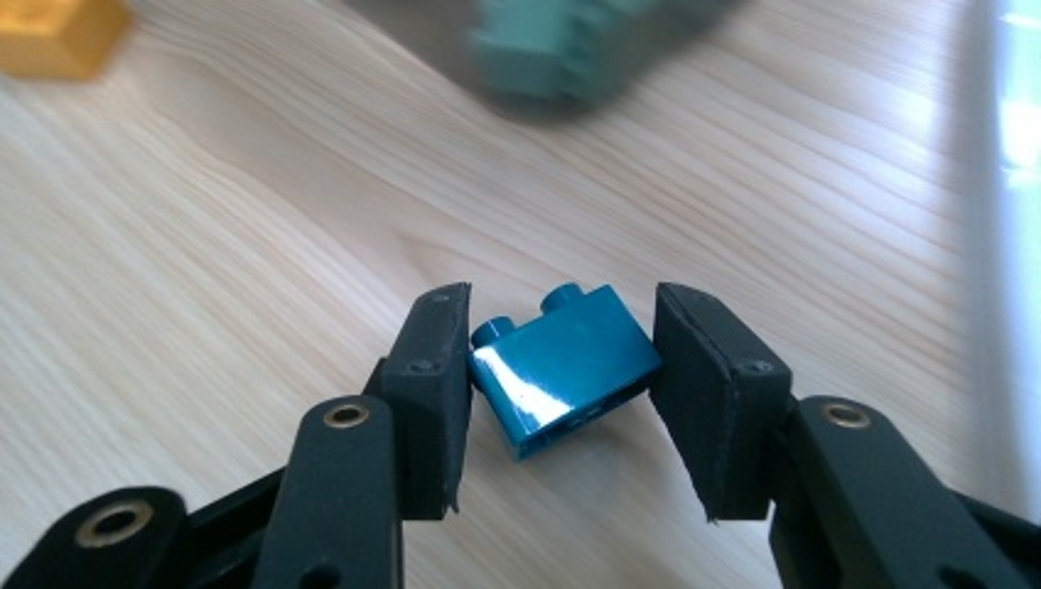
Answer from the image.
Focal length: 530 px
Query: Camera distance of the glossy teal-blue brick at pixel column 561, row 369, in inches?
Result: About 3.5 inches.
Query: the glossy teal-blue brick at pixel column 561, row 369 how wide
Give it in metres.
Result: About 0.020 metres.
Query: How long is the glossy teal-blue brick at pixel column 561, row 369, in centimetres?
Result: About 2.8 centimetres.
